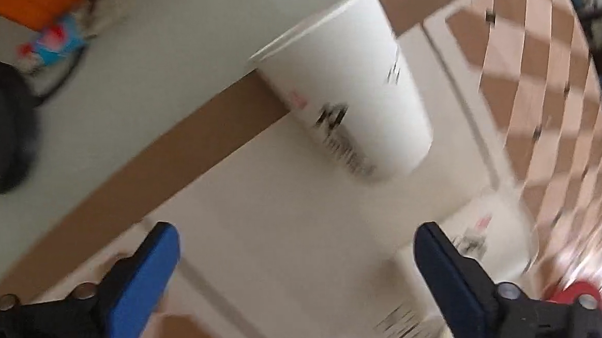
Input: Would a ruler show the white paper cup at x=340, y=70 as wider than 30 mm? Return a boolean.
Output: true
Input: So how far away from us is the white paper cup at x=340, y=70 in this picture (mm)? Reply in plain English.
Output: Somewhere near 131 mm.
